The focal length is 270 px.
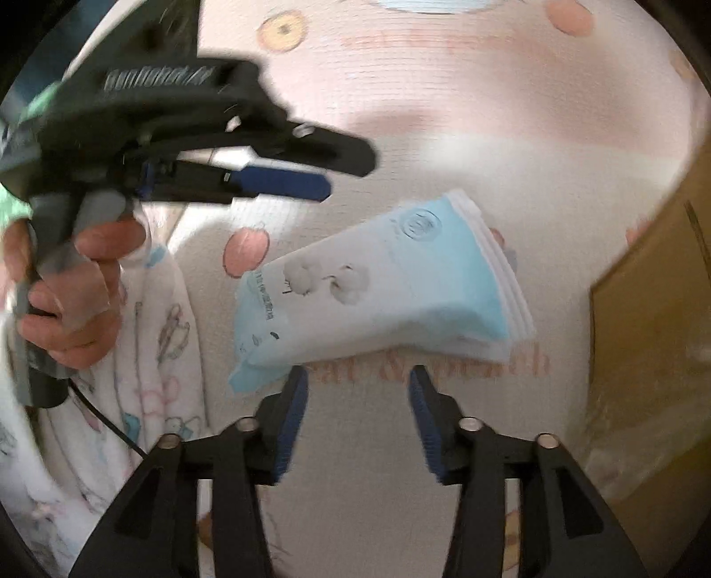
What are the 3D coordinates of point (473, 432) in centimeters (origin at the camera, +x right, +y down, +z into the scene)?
(3.7, 4.1, 7.1)

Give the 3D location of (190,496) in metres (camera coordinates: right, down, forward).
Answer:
(-0.047, 0.057, 0.052)

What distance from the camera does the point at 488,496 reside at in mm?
47

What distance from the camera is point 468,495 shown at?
1.91 inches

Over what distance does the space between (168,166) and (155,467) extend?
11.2 cm

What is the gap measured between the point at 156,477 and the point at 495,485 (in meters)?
0.091

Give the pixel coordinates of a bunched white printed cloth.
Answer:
(155, 355)

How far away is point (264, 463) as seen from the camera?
0.064 m

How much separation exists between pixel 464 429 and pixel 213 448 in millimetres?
78

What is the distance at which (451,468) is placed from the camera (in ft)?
0.208

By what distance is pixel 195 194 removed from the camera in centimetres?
10.6

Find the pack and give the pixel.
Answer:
(378,293)

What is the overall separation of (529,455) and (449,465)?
0.027 meters

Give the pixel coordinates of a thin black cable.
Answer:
[111,427]

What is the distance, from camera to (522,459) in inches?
2.37

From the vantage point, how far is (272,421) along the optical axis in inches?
3.13

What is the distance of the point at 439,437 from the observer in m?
0.073
